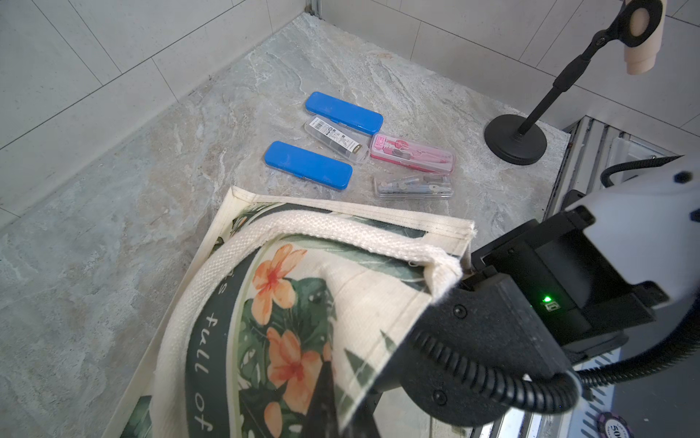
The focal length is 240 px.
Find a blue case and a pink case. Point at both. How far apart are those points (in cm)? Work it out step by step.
Blue case: pixel (302, 163), depth: about 44.1 cm
Pink case: pixel (404, 152), depth: about 45.5 cm
Offset across the image: about 18.9 cm
Depth offset = 45.5 - 44.1 = 1.4 cm
Total distance = sqrt(offset across the image^2 + depth offset^2) = sqrt(18.9^2 + 1.4^2) = 19.0 cm
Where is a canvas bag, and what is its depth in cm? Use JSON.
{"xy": [268, 295], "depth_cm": 13.5}
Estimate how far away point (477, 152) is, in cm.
48.4
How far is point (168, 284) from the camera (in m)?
0.354
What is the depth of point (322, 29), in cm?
63.2
